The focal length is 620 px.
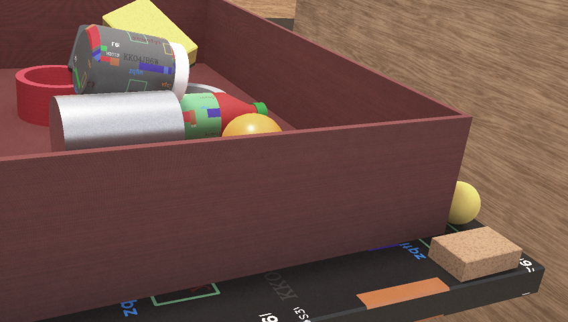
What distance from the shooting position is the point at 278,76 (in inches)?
33.05

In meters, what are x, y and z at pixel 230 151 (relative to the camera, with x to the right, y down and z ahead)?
(-0.038, -0.006, 0.442)

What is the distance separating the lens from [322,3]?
4.895ft

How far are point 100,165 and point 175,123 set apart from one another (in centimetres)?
16.5

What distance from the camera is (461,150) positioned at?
564 millimetres

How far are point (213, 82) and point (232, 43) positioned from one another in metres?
0.066

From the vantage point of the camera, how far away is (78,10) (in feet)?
3.037

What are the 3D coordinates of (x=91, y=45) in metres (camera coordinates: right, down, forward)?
(-0.180, -0.108, 0.581)

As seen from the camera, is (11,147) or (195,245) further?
(11,147)

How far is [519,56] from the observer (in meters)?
0.978

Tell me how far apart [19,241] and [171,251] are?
105mm

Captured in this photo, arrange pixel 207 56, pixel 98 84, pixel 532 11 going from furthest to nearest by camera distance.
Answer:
pixel 207 56 → pixel 532 11 → pixel 98 84

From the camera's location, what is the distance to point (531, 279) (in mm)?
561

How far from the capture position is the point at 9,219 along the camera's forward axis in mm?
382

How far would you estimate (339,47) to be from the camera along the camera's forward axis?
56.69 inches

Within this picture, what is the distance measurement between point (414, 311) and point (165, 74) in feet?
1.058

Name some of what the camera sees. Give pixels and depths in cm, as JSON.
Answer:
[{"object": "ball", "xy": [464, 204], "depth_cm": 59.5}, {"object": "mug", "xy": [114, 119], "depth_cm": 53.1}, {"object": "box", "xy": [474, 253], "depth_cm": 53.0}, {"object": "jar", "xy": [128, 63], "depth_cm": 59.0}]

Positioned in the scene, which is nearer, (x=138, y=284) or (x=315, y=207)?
(x=138, y=284)
